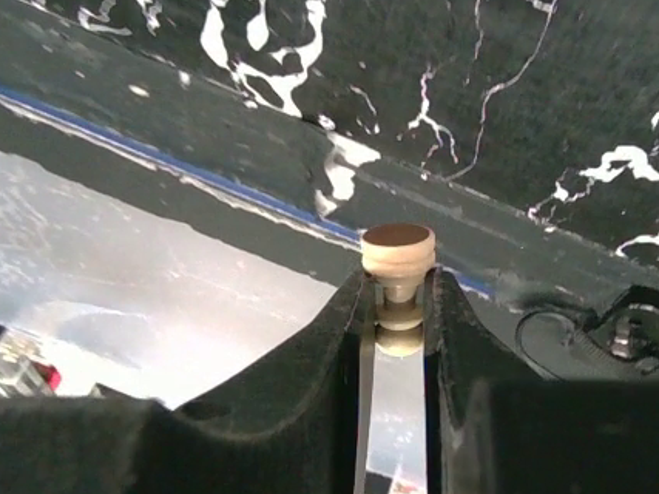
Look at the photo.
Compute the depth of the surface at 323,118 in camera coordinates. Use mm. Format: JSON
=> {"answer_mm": 248}
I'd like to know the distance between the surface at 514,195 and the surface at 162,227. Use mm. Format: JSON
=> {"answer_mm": 206}
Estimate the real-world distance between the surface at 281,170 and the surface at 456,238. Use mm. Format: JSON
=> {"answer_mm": 80}
